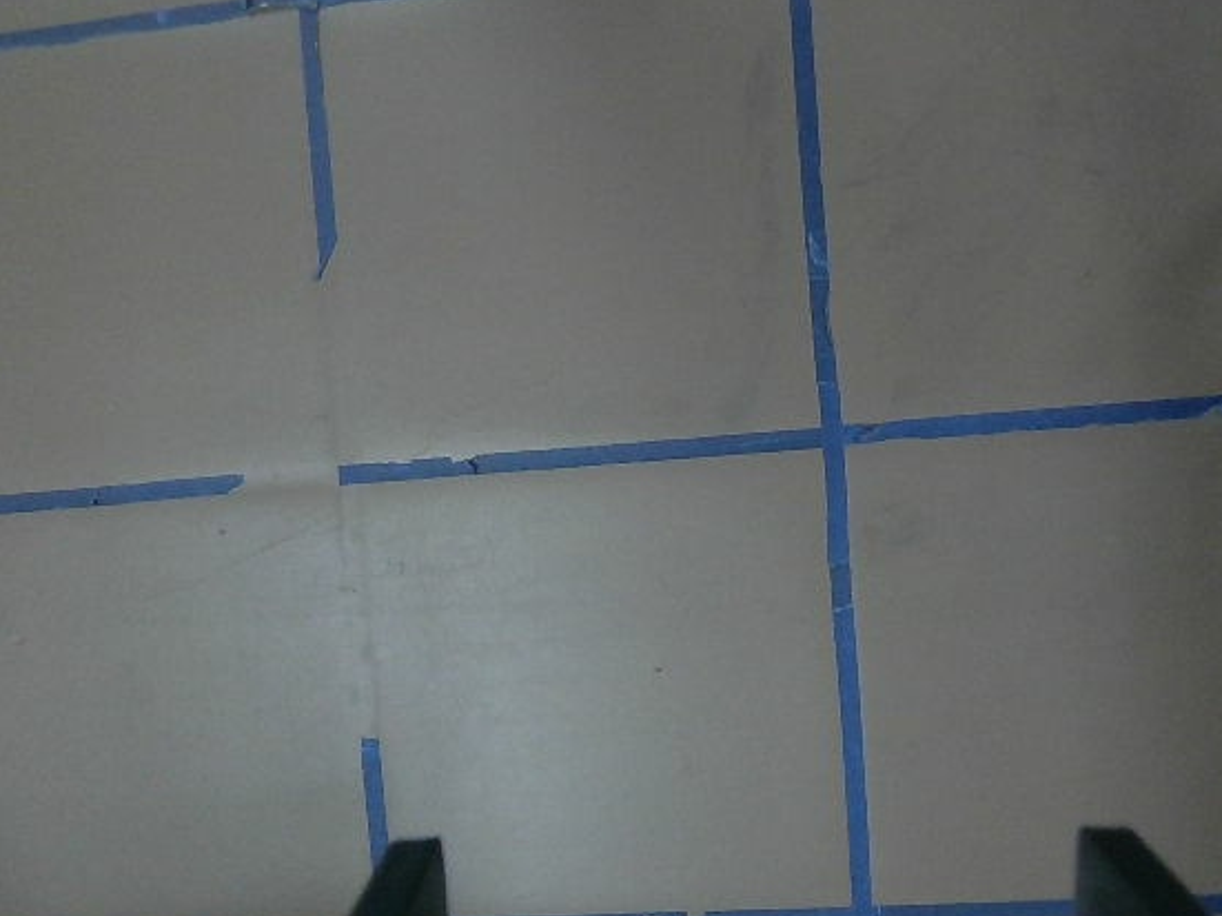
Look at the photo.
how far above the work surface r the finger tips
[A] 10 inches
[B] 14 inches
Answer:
B
